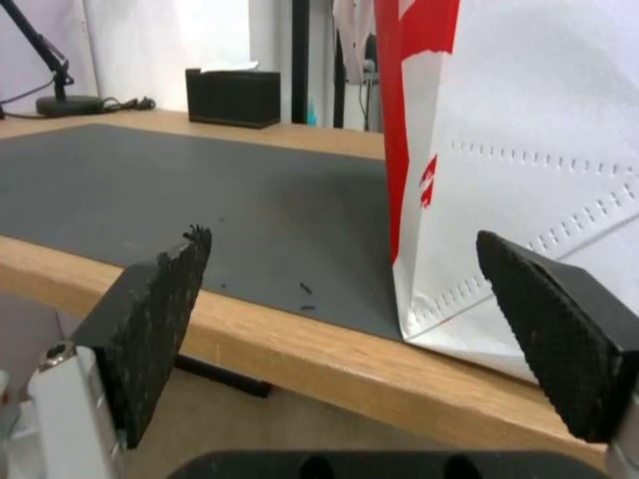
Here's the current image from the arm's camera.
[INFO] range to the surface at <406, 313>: 8.9 inches.
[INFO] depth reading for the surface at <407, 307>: 9.0 inches.
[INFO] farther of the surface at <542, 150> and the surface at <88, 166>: The surface at <88, 166>.
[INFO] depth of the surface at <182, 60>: 36.2 inches.
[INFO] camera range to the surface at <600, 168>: 6.7 inches.
